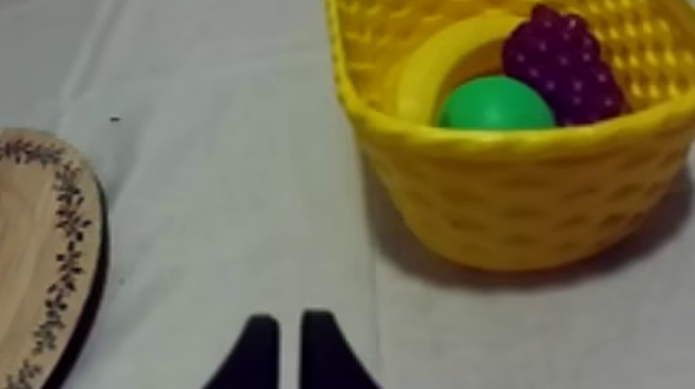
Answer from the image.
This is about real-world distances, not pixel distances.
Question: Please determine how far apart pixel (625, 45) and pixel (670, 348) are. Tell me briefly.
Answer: Straight line: 0.173 m.

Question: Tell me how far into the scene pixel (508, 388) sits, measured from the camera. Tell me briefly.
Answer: 0.269 m or so.

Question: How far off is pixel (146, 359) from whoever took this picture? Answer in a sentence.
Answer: Pixel (146, 359) sits about 0.305 m away.

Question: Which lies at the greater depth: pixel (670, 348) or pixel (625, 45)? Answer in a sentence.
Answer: Pixel (625, 45) is the farther one.

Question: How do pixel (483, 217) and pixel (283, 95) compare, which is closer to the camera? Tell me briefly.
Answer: Pixel (483, 217).

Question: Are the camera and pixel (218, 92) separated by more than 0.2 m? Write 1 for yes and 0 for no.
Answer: 1

